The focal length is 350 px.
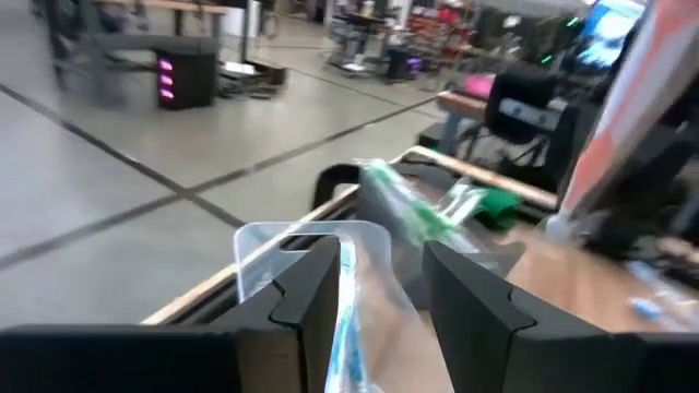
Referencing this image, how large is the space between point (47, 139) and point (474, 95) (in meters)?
2.631

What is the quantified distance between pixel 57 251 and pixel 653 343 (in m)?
1.911

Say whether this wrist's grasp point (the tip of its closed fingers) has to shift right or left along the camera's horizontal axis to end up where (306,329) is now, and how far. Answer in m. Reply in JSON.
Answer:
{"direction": "left", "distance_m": 0.018}

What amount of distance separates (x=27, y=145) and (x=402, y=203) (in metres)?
2.712

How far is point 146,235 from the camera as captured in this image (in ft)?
5.430

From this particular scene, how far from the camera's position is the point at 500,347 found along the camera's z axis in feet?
0.204

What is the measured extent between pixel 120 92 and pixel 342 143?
2.157 metres

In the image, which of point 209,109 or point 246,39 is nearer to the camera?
point 209,109

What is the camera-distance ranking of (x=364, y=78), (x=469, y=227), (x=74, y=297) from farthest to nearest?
(x=364, y=78) > (x=74, y=297) > (x=469, y=227)

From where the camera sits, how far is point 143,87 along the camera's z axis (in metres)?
3.537

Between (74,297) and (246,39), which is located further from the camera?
(246,39)

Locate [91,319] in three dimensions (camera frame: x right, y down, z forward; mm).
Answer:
(-905, 417, 1216)

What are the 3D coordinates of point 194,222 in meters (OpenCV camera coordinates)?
(-0.806, 0.117, 1.814)

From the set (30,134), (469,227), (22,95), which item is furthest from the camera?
(22,95)

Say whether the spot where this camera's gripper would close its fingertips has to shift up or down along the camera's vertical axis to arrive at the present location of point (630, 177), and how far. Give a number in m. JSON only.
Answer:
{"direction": "up", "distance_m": 0.032}

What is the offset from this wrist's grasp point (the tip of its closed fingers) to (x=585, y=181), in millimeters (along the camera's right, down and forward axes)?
(104, -28, 61)

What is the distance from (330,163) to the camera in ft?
9.318

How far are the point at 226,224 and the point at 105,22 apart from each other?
2.454m

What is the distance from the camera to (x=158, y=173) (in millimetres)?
2182

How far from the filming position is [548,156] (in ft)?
0.842

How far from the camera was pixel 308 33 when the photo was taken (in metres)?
6.236

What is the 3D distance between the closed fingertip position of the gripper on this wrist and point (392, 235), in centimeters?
30.4

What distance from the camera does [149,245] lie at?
1.598m

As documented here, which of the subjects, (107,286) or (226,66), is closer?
(107,286)

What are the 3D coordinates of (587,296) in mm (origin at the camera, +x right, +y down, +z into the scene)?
(298, 123, 443)

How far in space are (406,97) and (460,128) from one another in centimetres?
391.5

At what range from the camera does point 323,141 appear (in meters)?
3.234
